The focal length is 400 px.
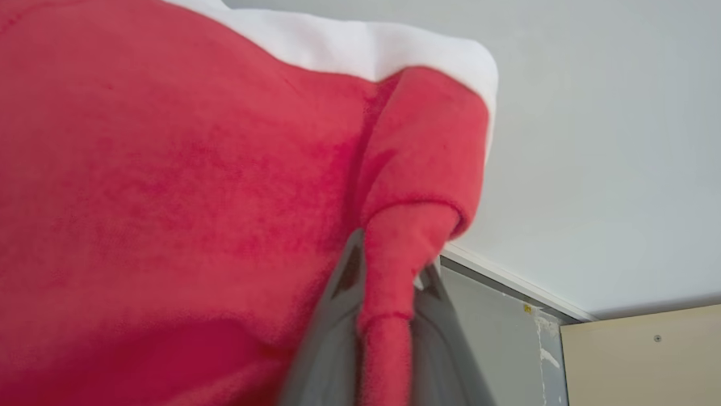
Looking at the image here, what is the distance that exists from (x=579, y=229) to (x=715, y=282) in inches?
12.77

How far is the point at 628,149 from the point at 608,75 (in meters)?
0.107

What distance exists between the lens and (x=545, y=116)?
1.239 ft

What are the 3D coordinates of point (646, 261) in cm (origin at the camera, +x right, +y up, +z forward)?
(45.6, -9.2, 57.6)

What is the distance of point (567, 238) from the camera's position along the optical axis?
548 millimetres

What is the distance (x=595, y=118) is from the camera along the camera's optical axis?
37.1 cm

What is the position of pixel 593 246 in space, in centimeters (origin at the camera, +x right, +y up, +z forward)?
(35.3, -6.4, 55.8)

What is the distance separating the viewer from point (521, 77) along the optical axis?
348 millimetres

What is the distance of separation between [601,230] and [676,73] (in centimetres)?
26.2

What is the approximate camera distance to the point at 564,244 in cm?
56.0

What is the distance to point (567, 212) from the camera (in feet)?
1.633

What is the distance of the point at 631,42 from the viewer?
0.304 m

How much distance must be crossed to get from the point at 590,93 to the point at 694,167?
0.585 ft

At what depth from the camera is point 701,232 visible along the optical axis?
1.617ft

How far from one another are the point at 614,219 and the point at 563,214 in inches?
2.74

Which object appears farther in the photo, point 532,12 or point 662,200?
point 662,200

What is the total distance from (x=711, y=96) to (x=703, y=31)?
76 mm

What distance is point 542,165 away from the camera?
43.5 centimetres

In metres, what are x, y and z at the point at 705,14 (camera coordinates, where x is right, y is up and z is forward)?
(0.261, 0.145, 0.275)
